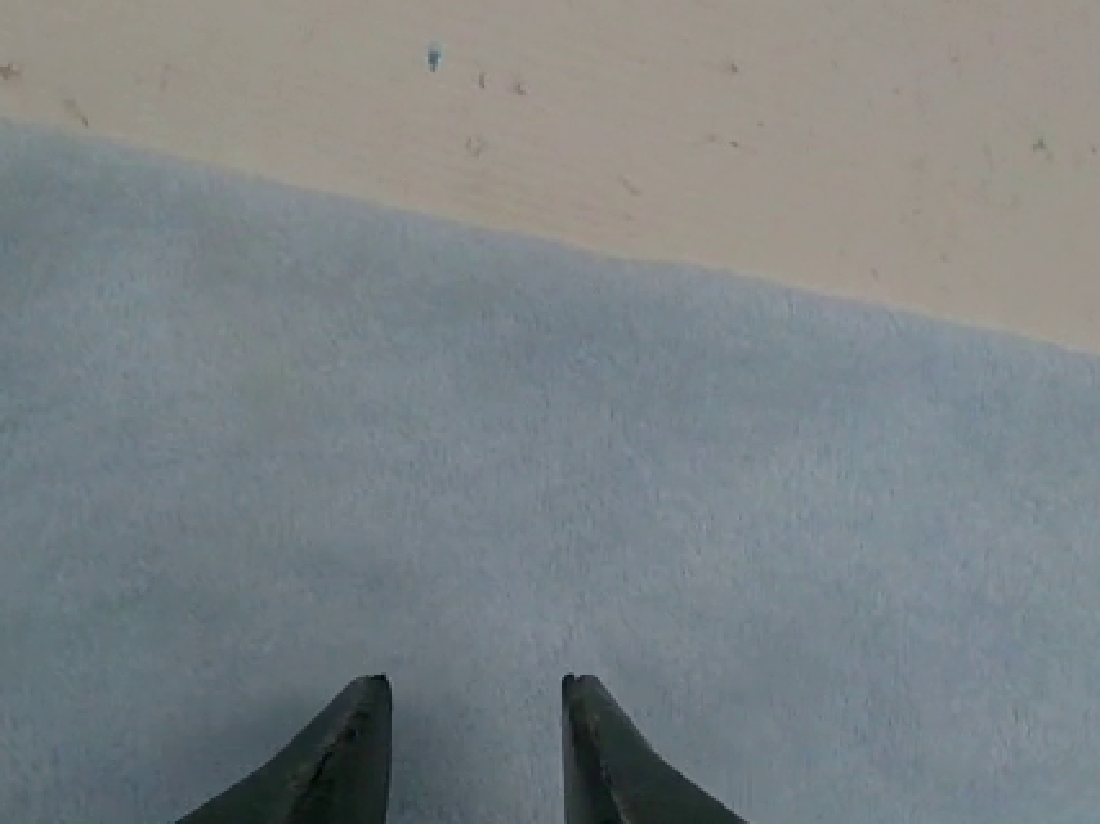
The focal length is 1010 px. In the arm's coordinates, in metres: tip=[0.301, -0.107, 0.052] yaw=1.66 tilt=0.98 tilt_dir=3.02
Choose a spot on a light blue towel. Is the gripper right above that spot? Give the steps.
Light blue towel: at (101, 454)
Going straight down, the gripper lands at: (418, 681)
Offset right in the picture ≈ -0.056 m
Offset up in the picture ≈ 0.039 m
Picture right, in the arm's axes = (cos(yaw), sin(yaw)) = (cos(1.66), sin(1.66)) = (-0.089, 0.996)
Picture up, in the arm's axes = (-sin(yaw), cos(yaw)) = (-0.996, -0.089)
Move = offset right × picture right + offset up × picture up = -0.056 × (-0.089, 0.996) + 0.039 × (-0.996, -0.089) = (-0.034, -0.059) m
Target = tip + move = (0.301, -0.107) + (-0.034, -0.059) = (0.267, -0.166) m
Length of the move = √((-0.034)² + (-0.059)²) = 0.068 m
Lined up (within 0.02 m)? 0.068 ≥ 0.02, so no
